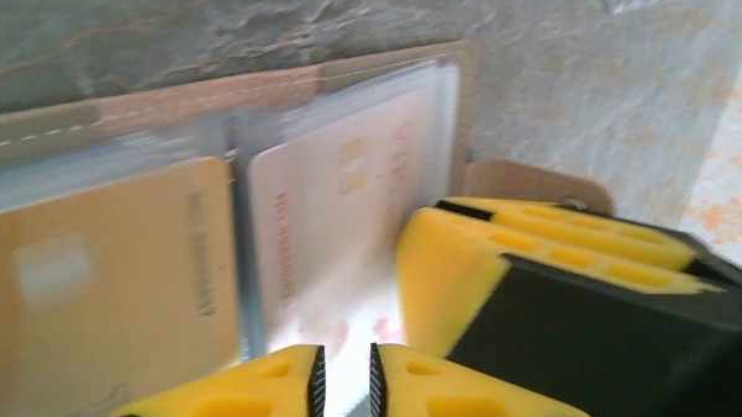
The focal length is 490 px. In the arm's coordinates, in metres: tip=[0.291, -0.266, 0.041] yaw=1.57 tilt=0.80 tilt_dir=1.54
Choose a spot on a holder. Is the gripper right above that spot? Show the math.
Holder: pixel (199, 109)
Where the gripper would land: (290, 323)
Error right in the image ~ -0.007 m
Error up in the image ~ 0.047 m
Image right, in the arm's axes = (cos(yaw), sin(yaw)) = (cos(1.57), sin(1.57)) = (0.001, 1.000)
Image up, in the arm's axes = (-sin(yaw), cos(yaw)) = (-1.000, 0.001)
Move = error right * image right + error up * image up = -0.007 * (0.001, 1.000) + 0.047 * (-1.000, 0.001) = (-0.047, -0.007) m
New position = tip + move = (0.291, -0.266) + (-0.047, -0.007) = (0.244, -0.273) m
Distance to move = sqrt((-0.047)**2 + (-0.007)**2) = 0.048 m
Lined up (within 0.02 m)? 0.048 >= 0.02, so no
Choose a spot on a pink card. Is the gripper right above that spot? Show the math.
Pink card: pixel (335, 222)
Where the gripper would land: (290, 323)
Error right in the image ~ 0.016 m
Error up in the image ~ 0.017 m
Image right, in the arm's axes = (cos(yaw), sin(yaw)) = (cos(1.57), sin(1.57)) = (0.001, 1.000)
Image up, in the arm's axes = (-sin(yaw), cos(yaw)) = (-1.000, 0.001)
Move = error right * image right + error up * image up = 0.016 * (0.001, 1.000) + 0.017 * (-1.000, 0.001) = (-0.017, 0.016) m
New position = tip + move = (0.291, -0.266) + (-0.017, 0.016) = (0.274, -0.250) m
Distance to move = sqrt((-0.017)**2 + 0.016**2) = 0.023 m
Lined up (within 0.02 m)? 0.023 >= 0.02, so no
